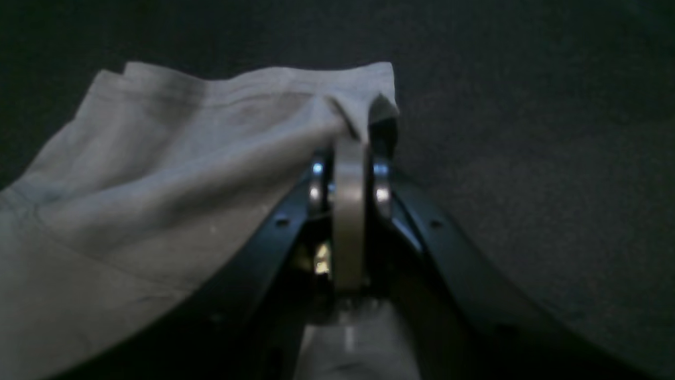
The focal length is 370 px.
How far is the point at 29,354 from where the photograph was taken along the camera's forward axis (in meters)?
0.14

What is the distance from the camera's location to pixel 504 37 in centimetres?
19.8

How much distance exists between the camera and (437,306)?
0.227 feet

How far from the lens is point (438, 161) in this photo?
0.19m

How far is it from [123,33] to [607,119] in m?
0.27

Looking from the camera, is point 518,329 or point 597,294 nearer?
point 518,329

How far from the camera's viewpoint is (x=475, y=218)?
0.18m

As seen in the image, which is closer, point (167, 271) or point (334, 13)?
point (167, 271)

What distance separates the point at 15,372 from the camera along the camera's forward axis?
0.14 meters

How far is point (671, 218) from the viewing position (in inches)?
6.91

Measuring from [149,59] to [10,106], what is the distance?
77 mm

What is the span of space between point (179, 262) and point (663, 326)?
0.727 feet

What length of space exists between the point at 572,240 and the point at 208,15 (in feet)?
0.74

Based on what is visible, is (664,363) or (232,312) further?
(664,363)

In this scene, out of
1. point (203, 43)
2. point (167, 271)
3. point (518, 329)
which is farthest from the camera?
point (203, 43)

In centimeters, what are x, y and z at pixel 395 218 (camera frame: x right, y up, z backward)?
(1.4, -0.7, -8.8)

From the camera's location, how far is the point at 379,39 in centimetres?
20.1

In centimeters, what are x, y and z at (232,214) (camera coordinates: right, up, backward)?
(-4.1, -1.0, -14.6)

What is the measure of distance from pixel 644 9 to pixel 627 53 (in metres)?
0.03

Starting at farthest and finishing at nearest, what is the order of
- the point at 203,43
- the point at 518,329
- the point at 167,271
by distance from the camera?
the point at 203,43 > the point at 167,271 > the point at 518,329

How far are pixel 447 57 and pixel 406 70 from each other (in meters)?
0.02

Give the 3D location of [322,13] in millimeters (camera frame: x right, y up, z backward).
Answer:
(-8, 98, -206)

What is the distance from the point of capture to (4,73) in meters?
0.21
